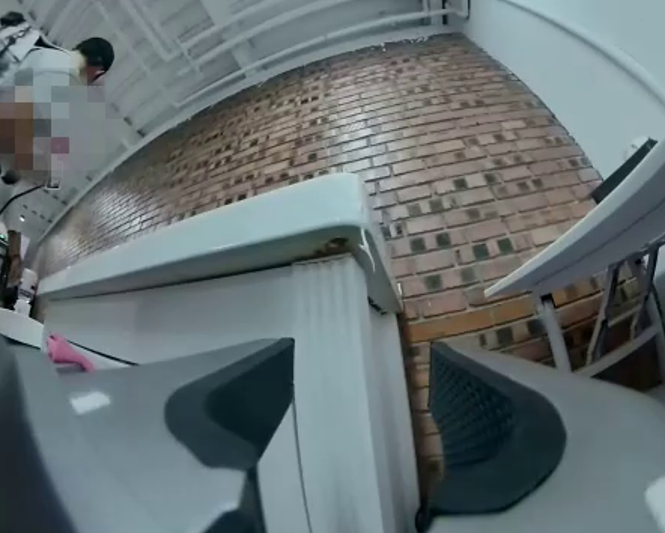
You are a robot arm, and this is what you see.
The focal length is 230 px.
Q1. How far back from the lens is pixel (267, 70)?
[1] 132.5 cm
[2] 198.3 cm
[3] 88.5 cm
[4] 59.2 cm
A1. 1

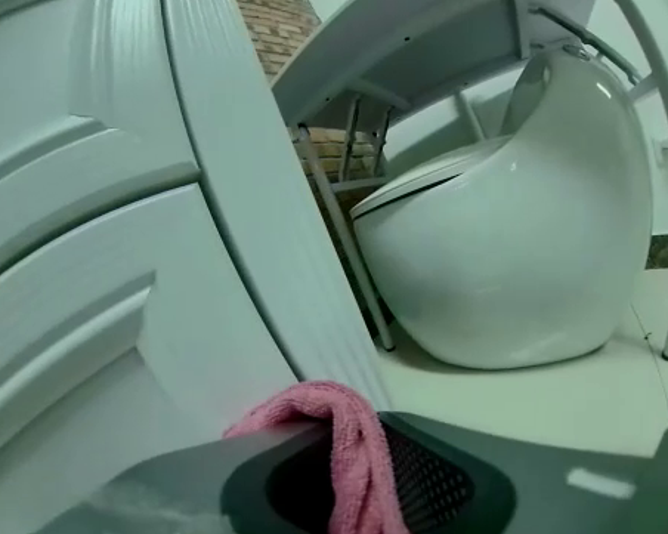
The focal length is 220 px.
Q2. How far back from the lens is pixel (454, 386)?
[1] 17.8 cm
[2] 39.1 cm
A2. 2

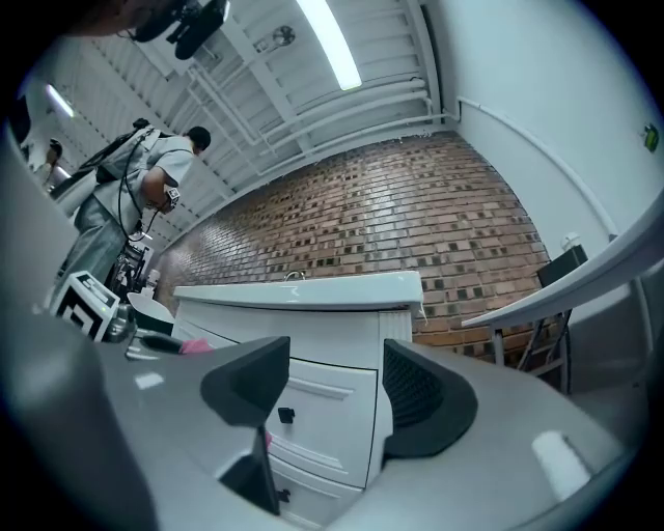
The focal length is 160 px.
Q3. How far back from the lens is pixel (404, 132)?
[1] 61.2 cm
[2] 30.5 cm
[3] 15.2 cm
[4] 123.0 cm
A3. 4

